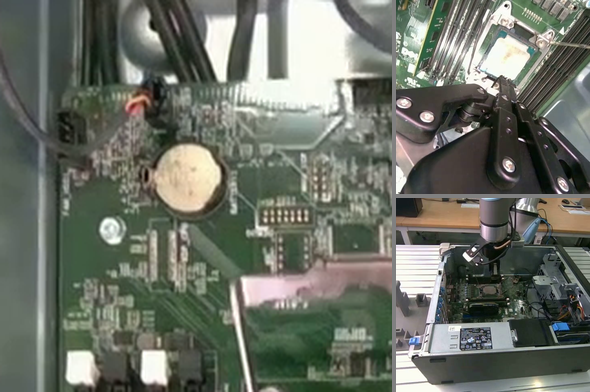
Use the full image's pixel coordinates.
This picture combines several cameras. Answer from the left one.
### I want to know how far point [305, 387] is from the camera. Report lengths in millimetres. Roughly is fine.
Close to 203 millimeters.

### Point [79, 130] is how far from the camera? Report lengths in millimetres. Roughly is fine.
Depth: 224 millimeters.

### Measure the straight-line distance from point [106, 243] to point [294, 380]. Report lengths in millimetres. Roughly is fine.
approx 69 millimeters

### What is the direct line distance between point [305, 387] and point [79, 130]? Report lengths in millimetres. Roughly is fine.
They're about 99 millimeters apart.

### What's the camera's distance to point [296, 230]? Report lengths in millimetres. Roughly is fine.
It's roughly 212 millimeters from the lens.

